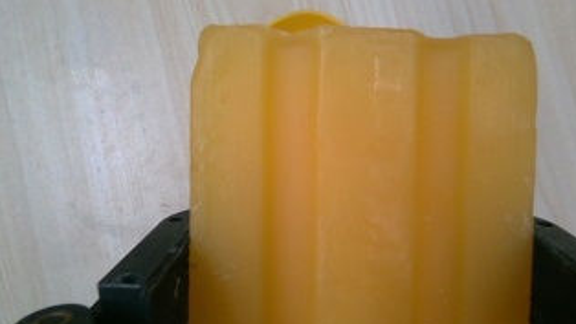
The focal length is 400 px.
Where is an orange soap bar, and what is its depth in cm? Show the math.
Position in the image: (364, 125)
Edges: (192, 222), (531, 225)
Size in pixels = sqrt((531 - 192)**2 + (225 - 222)**2) = 339 px
True size ~ 6.5 cm
Depth = focal length * true size / size in pixels = 400 * 6.5 / 339 = 7.7 cm
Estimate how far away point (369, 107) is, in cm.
7.5
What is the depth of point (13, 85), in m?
0.21
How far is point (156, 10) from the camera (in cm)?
21.6
